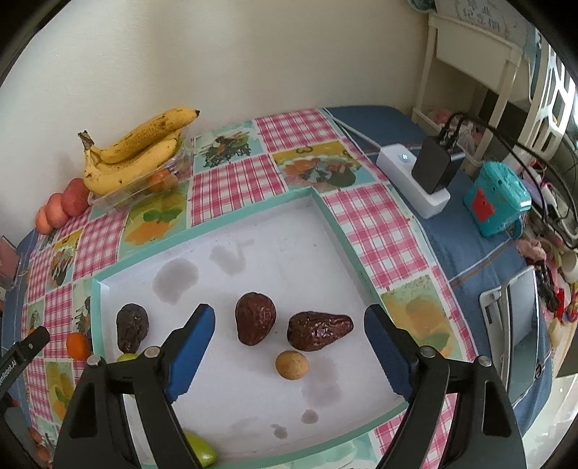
The camera's distance to the white tray located at (252, 224) comes out to twenty-four centimetres.
From the white tray located at (252, 224) to the small tan round fruit located at (292, 364) it is fifteen centimetres.
The distance from the black adapter located at (435, 165) to pixel (123, 317) is thirty-seven centimetres.
Between pixel (193, 69) and pixel (110, 244), the distance is thirty-two centimetres.
